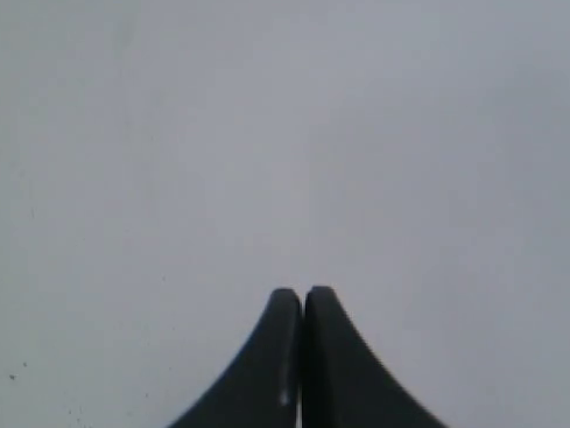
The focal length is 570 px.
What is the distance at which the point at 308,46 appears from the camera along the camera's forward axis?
0.310m

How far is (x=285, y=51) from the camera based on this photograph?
0.311m

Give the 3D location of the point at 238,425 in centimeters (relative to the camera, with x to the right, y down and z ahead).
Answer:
(-0.6, 2.5, 7.1)

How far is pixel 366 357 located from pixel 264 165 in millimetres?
221

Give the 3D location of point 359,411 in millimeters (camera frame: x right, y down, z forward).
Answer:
(10, 25, 75)

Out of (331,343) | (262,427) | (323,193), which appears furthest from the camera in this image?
(323,193)

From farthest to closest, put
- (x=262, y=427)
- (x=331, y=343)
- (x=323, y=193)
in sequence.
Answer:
(x=323, y=193)
(x=331, y=343)
(x=262, y=427)

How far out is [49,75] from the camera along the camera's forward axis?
320 millimetres

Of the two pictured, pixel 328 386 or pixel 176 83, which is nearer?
pixel 328 386

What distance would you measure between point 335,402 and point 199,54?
0.268 metres

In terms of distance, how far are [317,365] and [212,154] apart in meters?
0.227

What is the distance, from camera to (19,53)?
32.4cm

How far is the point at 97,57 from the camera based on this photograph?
1.047ft

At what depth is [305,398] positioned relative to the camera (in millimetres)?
98

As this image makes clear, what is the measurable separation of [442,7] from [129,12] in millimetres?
174

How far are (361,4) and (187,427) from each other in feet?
0.928

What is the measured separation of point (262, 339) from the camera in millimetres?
94

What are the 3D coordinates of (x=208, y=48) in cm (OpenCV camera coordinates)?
(-4.3, -9.2, 31.5)

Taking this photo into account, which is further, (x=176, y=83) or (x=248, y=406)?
(x=176, y=83)

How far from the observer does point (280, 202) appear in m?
0.300

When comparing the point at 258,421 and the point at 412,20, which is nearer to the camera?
the point at 258,421

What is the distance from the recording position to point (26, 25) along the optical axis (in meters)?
0.326
